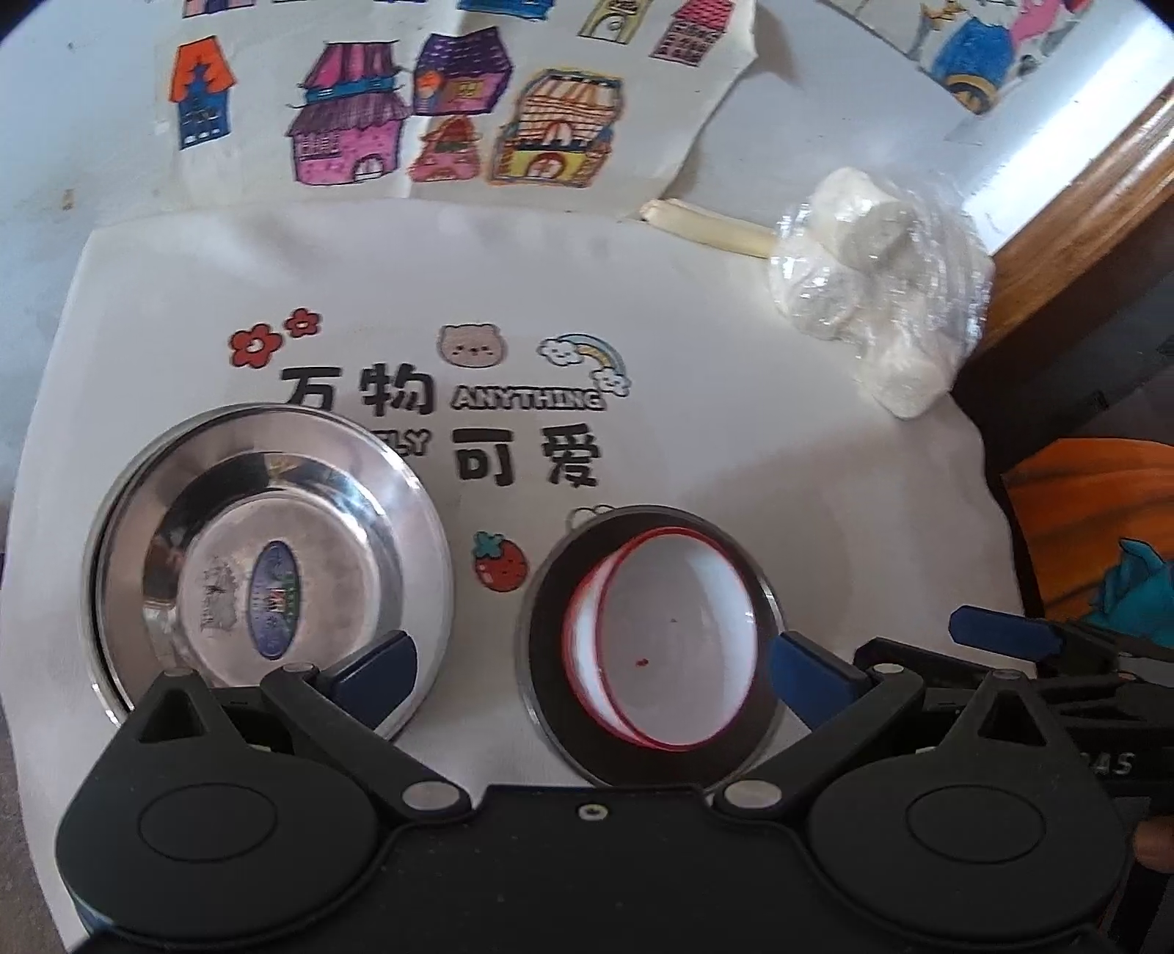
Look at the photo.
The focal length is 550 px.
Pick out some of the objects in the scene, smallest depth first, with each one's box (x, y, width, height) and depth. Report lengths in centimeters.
dark round plate: [517, 506, 267, 282]; 19.1 cm
stainless steel plate: [85, 404, 368, 331]; 20.8 cm
white cup: [563, 527, 195, 224]; 24.0 cm
clear plastic bag: [768, 167, 225, 251]; 34.5 cm

